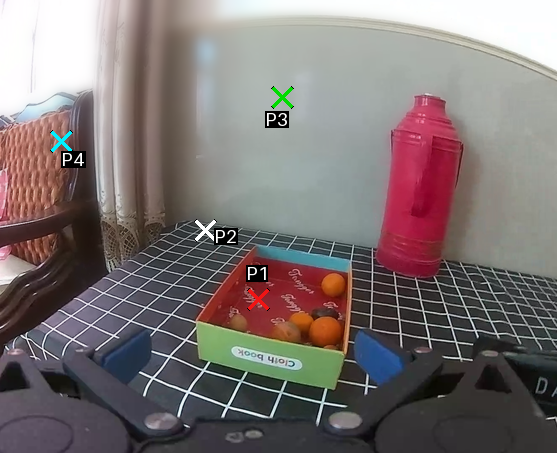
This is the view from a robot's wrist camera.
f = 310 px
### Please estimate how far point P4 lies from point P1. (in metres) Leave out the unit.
0.754

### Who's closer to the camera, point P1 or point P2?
point P1

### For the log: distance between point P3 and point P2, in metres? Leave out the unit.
0.376

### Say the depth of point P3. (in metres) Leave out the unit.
0.715

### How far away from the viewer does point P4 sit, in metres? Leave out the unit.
0.737

